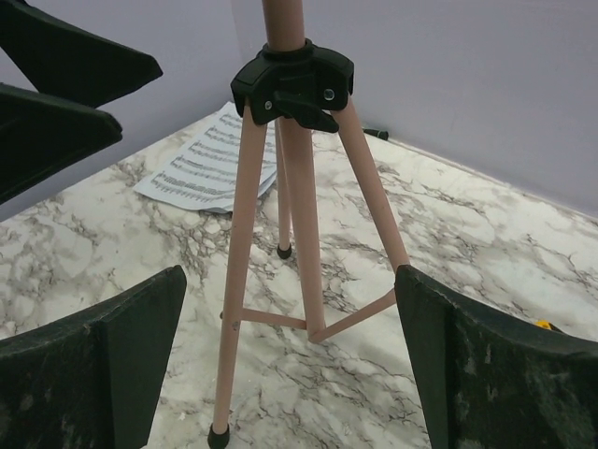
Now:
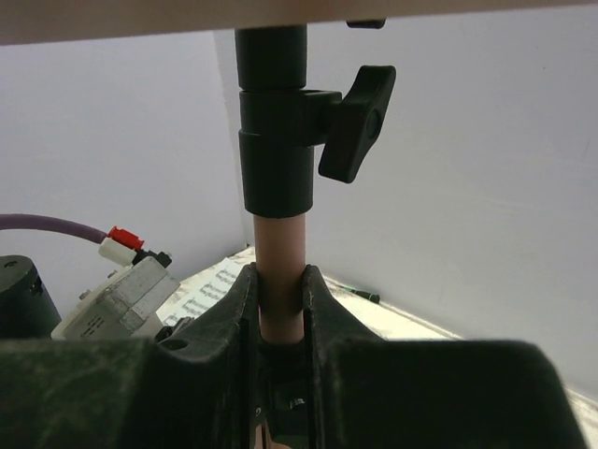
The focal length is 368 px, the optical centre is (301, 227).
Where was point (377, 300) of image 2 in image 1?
[386, 137]
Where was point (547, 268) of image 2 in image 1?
[570, 81]
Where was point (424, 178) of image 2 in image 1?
out of view
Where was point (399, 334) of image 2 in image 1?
[406, 166]
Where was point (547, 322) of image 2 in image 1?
[558, 142]
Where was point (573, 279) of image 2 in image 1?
[597, 90]
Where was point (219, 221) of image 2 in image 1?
[217, 63]
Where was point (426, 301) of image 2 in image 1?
[436, 133]
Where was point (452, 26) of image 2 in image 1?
out of view
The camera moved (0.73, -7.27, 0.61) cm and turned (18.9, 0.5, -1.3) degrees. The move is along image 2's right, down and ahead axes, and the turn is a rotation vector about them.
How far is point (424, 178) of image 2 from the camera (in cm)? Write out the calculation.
Match in image 1: out of view, so can't triangulate
Estimated depth ≈ 55.9 cm
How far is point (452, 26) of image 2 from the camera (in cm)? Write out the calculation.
Match in image 1: out of view, so can't triangulate
Estimated depth ≈ 46.2 cm
